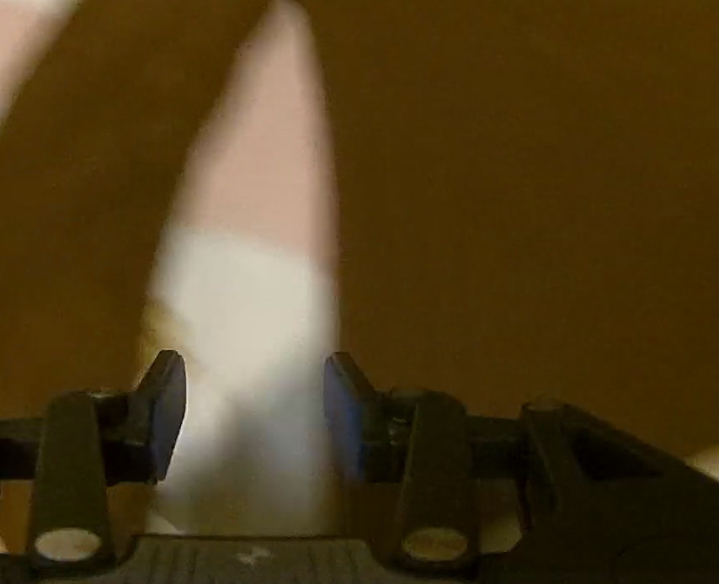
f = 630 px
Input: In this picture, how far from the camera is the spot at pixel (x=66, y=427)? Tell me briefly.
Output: 87 millimeters.
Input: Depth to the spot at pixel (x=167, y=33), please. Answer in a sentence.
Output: It's about 289 millimeters away.
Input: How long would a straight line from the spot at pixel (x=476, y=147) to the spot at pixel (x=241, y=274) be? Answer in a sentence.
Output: My estimate is 117 millimeters.
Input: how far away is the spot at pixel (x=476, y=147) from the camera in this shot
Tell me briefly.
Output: 264 millimeters from the camera.
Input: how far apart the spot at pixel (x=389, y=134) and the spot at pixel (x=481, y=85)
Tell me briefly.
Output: Around 49 millimeters.
